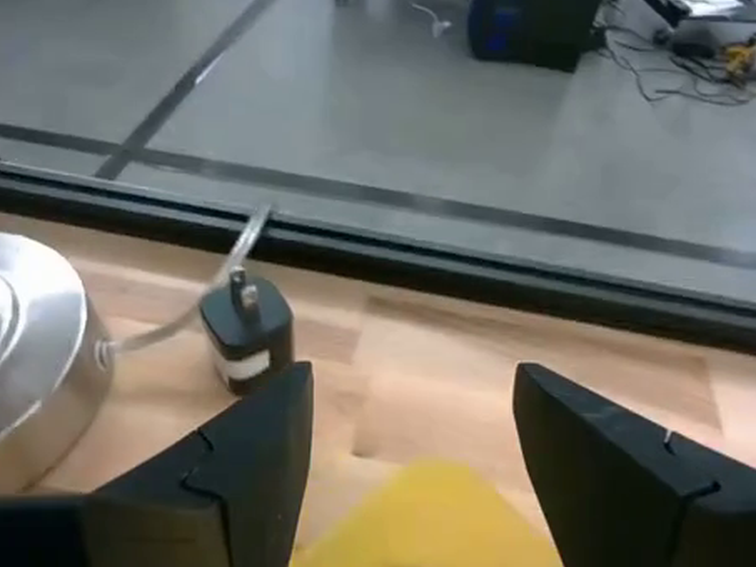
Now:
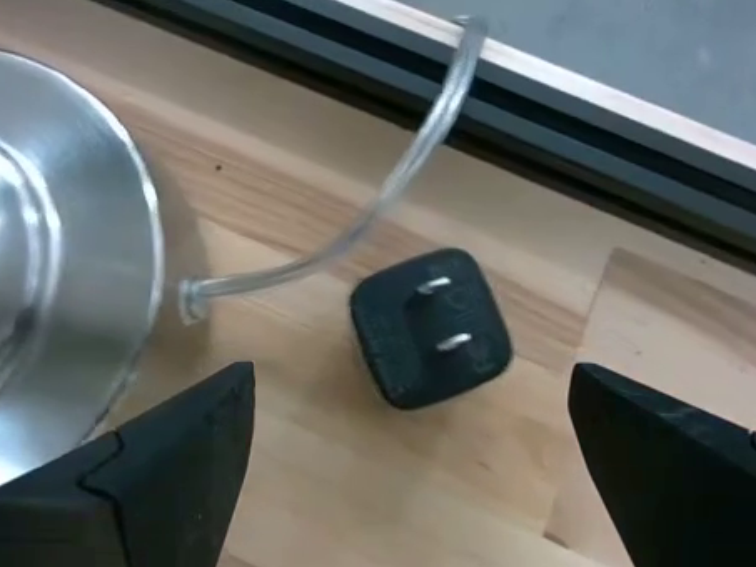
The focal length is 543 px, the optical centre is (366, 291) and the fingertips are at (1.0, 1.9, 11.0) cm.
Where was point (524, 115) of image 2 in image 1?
[298, 230]
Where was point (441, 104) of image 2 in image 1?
[246, 232]
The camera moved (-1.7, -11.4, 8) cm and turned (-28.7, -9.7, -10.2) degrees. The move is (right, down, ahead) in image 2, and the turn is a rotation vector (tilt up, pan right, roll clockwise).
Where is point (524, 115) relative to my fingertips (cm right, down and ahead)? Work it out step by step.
In image 1: (298, 230)
Lens distortion: small
Corrected for the turn = (298, 230) rotated by (28.7, 9.7, 10.2) degrees = (430, -94)
Shift in y = -94 − 115 = -209 px
Pixels from centre = -94 − 291 = -385 px
Depth = (focal length × move down − pixels from centre × move ahead) ÷ shift = (543 × (-11.4) − (-385) × 8) ÷ (-209) = (-6190.2 − (-3080)) ÷ (-209) = -3110.2 ÷ (-209) = 14.9 cm
Right of the camera = (x − centre x) × depth ÷ focal length = (524 − 366) × 14.9 ÷ 543 = 4.3 cm
Down from the camera = (y − centre y) × depth ÷ focal length = (115 − 291) × 14.9 ÷ 543 = -4.8 cm
From the fingertips = (right, down, depth) − fingertips = (4.3, -4.8, 14.9) − (1.0, 1.9, 11.0) = (3.3, -6.7, 3.9) cm
Between the fingers? no
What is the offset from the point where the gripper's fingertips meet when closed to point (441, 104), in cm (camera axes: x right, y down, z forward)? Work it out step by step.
In image 1: (246, 232)
Lens distortion: small
Corrected for the turn = (246, 232) rotated by (28.7, 9.7, 10.2) degrees = (368, -99)
Shift in y = -99 − 104 = -203 px
Pixels from centre = -99 − 291 = -390 px
Depth = (focal length × move down − pixels from centre × move ahead) ÷ shift = (543 × (-11.4) − (-390) × 8) ÷ (-203) = (-6190.2 − (-3120)) ÷ (-203) = -3070.2 ÷ (-203) = 15.1 cm
Right of the camera = (x − centre x) × depth ÷ focal length = (441 − 366) × 15.1 ÷ 543 = 2.1 cm
Down from the camera = (y − centre y) × depth ÷ focal length = (104 − 291) × 15.1 ÷ 543 = -5.2 cm
From the fingertips = (right, down, depth) − fingertips = (2.1, -5.2, 15.1) − (1.0, 1.9, 11.0) = (1.1, -7.1, 4.1) cm
Between the fingers? no
